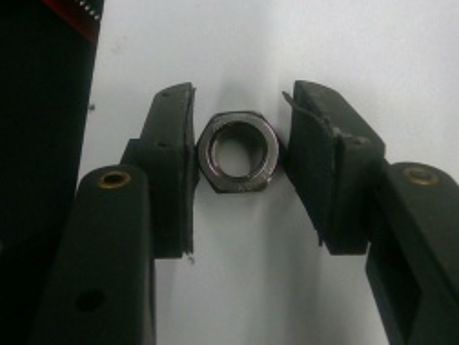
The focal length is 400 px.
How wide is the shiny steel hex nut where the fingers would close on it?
1.8 cm
